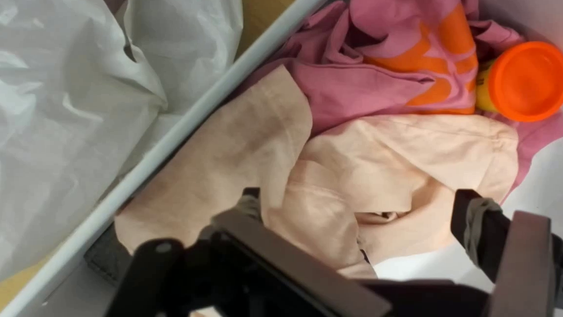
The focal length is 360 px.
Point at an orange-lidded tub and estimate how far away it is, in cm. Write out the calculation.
Pixel: (530, 80)
Edge pixels: (522, 121), (525, 42)
Size in pixels = √((525 − 522)² + (121 − 42)²) = 79 px
True size ≈ 5.0 cm
Distance from the camera = focal length × true size / size in pixels = 360 × 5.0 / 79 = 22.8 cm
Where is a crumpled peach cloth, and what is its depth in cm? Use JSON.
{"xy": [367, 163], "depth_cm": 25.0}
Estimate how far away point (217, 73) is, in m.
0.23
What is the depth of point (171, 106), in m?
0.23
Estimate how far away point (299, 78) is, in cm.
23.7
